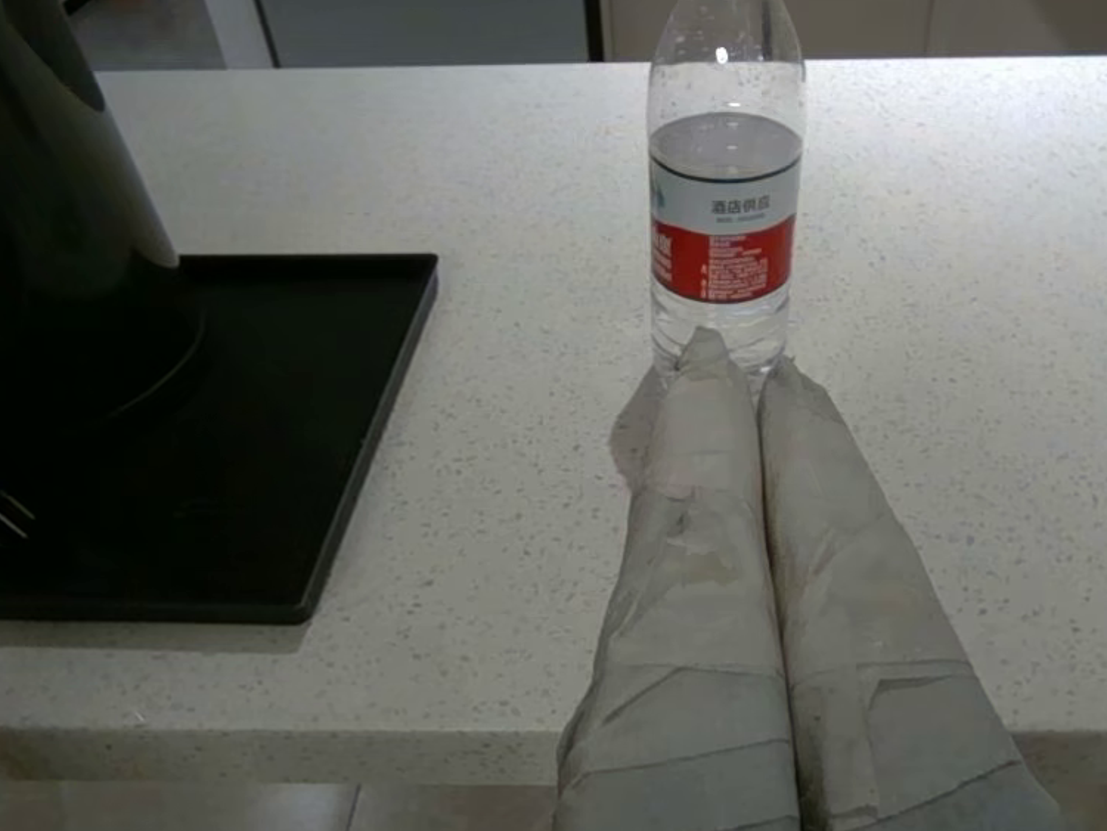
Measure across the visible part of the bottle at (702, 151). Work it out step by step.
Real size: about 5.8 cm
Edges: (650, 151), (800, 151)
Apparent size = 800 - 650 = 150 px
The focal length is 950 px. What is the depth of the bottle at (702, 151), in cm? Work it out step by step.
Depth = focal length * real size / apparent size = 950 * 5.8 / 150 = 36.7 cm
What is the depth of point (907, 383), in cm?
44.9
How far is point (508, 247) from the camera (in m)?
0.546
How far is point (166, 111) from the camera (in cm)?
69.1
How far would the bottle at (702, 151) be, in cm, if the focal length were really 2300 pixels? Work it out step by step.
Depth = focal length * real size / apparent size = 2300 * 5.8 / 150 = 88.9 cm
